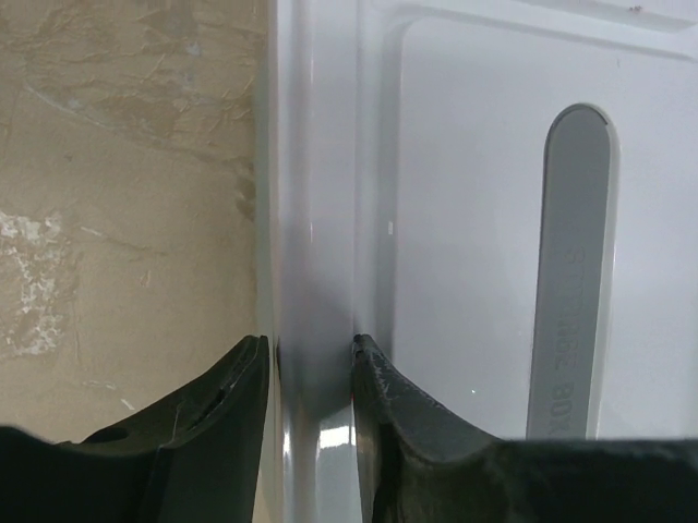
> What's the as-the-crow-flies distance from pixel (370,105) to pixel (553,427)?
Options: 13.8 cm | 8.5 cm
13.8 cm
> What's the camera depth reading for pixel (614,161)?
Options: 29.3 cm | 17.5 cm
17.5 cm
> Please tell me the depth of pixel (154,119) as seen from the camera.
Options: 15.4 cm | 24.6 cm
24.6 cm
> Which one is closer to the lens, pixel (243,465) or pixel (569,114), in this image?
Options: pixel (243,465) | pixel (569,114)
pixel (243,465)
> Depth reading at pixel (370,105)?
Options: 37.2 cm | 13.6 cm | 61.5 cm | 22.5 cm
13.6 cm
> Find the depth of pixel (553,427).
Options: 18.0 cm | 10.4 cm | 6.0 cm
18.0 cm
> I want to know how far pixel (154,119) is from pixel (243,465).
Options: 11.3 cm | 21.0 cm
21.0 cm
